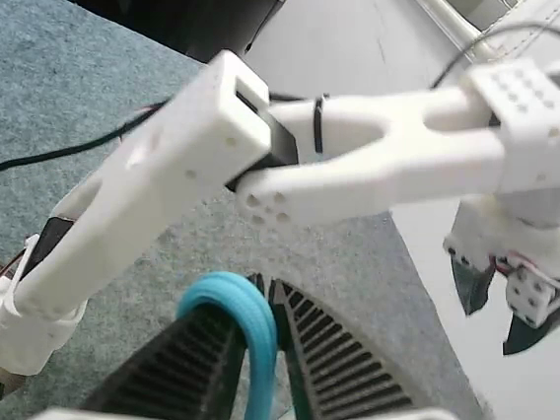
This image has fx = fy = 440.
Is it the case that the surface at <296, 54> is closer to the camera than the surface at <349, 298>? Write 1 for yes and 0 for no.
0
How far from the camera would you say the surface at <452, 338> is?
Depth: 23.2 in.
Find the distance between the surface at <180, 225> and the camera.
It's roughly 17.5 in from the lens.
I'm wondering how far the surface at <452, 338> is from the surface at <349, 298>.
Roughly 6.9 in.
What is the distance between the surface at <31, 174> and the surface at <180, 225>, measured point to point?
Around 5.3 in.
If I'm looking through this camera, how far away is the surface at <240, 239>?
The surface at <240, 239> sits about 18.9 in away.
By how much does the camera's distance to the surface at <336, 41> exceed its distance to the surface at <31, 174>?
About 21.9 in further away.
